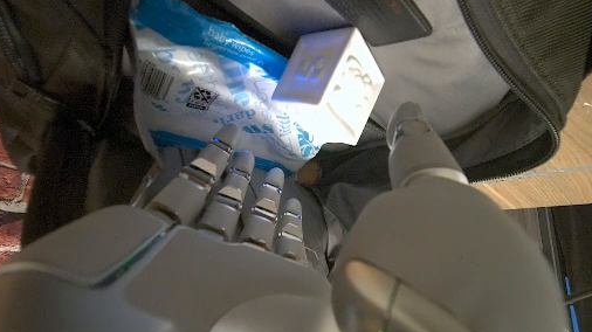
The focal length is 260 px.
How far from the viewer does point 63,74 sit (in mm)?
137

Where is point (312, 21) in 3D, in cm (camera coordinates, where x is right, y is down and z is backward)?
(1.1, -8.9, -18.0)

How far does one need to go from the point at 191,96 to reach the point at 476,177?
0.226 metres

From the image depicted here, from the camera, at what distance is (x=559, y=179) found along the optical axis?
0.470 metres

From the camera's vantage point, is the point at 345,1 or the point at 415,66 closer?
the point at 345,1

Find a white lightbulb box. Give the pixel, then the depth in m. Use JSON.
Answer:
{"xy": [334, 71], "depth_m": 0.166}

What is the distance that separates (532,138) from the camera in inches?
6.38

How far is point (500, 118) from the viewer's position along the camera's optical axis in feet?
0.637

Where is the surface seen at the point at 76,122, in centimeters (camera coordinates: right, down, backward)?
(-14.4, -2.6, -16.7)

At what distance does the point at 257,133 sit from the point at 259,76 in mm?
75

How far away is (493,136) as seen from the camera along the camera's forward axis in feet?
0.633

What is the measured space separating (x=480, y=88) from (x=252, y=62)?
15.6cm

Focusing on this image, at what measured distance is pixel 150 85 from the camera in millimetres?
197

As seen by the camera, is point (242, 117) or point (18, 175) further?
point (18, 175)

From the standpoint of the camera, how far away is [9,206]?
0.442 meters

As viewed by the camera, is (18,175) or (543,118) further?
(18,175)

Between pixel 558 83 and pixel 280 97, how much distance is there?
5.97 inches

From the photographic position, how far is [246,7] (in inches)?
7.16
